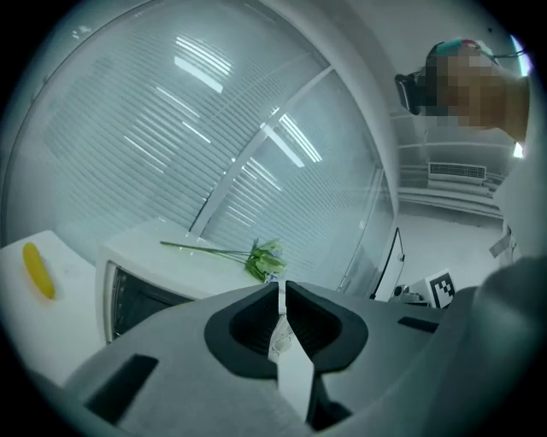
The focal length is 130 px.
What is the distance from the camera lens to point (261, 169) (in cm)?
46.3

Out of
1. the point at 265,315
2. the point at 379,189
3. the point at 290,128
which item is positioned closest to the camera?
the point at 265,315

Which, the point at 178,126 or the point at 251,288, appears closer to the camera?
the point at 251,288

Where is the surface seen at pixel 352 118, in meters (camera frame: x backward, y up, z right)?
(-0.739, 0.756, 0.565)

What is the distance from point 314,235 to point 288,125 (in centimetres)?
55.8

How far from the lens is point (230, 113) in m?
0.359

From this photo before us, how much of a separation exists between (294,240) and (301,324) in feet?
1.746

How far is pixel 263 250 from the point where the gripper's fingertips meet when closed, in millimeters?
226

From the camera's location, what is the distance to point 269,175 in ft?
1.586

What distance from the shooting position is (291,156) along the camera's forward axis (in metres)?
0.519

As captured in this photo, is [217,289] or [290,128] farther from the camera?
[290,128]

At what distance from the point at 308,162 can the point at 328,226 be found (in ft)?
1.254

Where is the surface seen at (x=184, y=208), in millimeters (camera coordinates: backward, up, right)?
(-348, 31, -287)

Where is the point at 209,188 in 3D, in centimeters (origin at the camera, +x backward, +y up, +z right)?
(-37.9, 9.8, -21.5)

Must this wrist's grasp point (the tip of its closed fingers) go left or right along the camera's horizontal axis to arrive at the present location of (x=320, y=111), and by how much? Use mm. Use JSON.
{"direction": "right", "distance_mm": 226}

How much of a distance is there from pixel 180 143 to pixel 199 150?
63 mm

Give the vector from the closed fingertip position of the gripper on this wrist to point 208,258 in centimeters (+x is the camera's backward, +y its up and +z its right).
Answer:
(-14.5, -3.3, -15.6)

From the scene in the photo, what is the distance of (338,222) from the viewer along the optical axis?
78.5 cm

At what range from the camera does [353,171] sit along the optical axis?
80.3 cm

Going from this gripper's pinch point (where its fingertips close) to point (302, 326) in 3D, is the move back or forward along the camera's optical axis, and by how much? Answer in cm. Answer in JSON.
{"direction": "back", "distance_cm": 3.4}

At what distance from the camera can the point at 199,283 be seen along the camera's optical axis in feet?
0.506

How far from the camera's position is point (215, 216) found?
0.404 meters

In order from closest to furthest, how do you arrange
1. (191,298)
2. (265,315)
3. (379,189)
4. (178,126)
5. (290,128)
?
(265,315), (191,298), (178,126), (290,128), (379,189)

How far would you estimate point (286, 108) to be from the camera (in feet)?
1.506

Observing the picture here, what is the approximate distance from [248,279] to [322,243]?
1.861ft

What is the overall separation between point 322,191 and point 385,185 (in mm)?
1219
